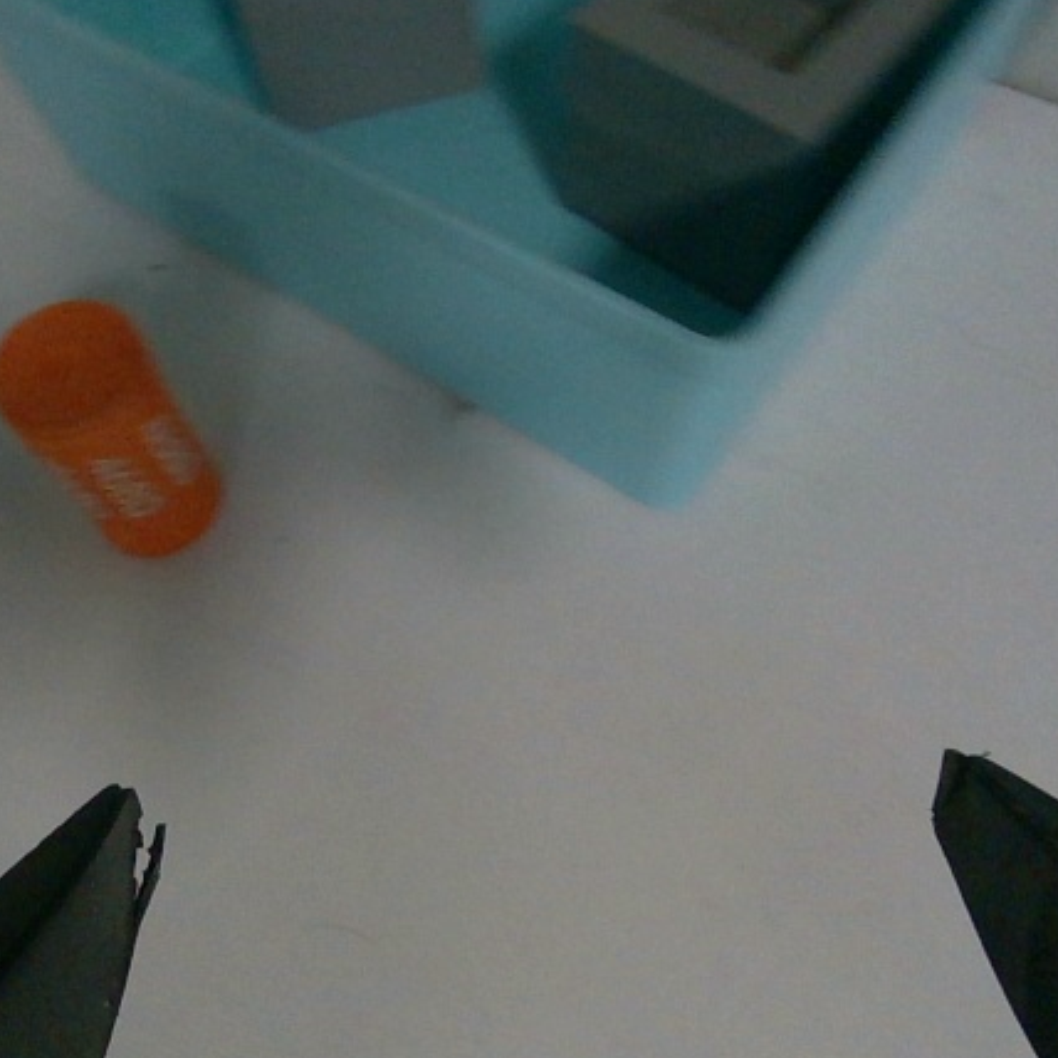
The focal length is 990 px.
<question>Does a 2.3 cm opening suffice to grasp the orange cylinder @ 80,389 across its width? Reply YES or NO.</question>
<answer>NO</answer>
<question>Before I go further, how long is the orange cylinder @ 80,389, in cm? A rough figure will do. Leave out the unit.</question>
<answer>9</answer>
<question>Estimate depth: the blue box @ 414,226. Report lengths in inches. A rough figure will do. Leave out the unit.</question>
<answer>10</answer>
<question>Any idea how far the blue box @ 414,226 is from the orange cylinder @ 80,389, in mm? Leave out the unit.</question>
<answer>102</answer>
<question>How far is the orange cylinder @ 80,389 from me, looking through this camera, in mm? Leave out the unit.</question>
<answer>272</answer>
